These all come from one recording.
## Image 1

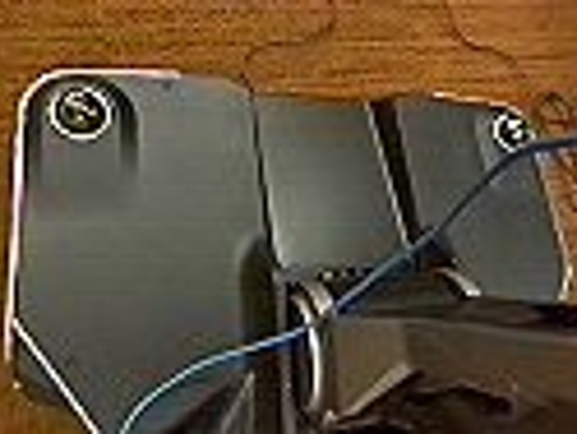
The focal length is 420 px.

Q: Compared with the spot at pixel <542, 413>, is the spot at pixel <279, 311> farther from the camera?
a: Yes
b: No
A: a
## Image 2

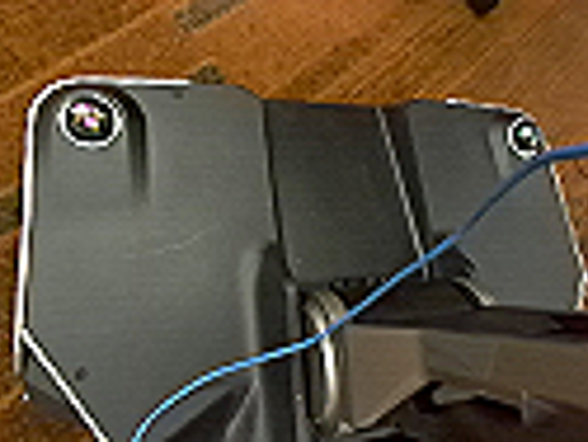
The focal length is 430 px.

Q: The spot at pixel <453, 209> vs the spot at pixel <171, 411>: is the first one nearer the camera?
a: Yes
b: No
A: b
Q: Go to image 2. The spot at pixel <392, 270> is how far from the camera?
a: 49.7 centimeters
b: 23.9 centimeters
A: a
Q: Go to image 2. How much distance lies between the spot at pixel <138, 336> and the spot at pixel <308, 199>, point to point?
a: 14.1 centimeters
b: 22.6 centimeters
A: b
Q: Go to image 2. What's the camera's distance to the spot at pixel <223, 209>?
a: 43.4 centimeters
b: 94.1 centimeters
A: a
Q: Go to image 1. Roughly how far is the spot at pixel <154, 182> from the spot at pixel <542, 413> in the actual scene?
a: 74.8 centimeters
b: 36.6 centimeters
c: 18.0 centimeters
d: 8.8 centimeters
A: b
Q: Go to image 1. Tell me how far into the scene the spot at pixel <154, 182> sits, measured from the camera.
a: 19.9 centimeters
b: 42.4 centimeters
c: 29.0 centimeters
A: b
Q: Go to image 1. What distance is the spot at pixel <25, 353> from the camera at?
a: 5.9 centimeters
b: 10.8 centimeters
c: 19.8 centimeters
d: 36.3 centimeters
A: d
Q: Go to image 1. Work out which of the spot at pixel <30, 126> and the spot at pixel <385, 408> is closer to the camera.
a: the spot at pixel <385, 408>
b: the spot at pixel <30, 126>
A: a
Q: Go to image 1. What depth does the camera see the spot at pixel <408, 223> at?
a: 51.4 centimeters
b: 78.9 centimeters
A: a
